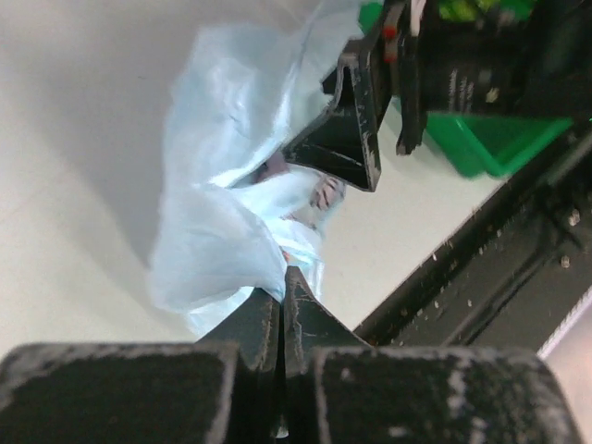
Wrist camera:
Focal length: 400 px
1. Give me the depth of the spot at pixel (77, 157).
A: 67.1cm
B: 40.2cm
B
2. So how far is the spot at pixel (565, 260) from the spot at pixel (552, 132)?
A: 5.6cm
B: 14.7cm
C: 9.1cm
B
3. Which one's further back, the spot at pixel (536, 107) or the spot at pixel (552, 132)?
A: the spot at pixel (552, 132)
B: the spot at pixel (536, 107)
A
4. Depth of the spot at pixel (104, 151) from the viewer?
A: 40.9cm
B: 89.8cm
A
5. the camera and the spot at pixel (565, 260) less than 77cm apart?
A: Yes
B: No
A
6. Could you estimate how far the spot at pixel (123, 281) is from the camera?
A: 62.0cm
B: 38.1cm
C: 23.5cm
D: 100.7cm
B
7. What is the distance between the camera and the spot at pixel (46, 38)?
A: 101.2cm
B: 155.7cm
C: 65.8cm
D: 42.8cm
D
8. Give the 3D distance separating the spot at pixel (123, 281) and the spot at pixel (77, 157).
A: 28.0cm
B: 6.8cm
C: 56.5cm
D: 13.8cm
D
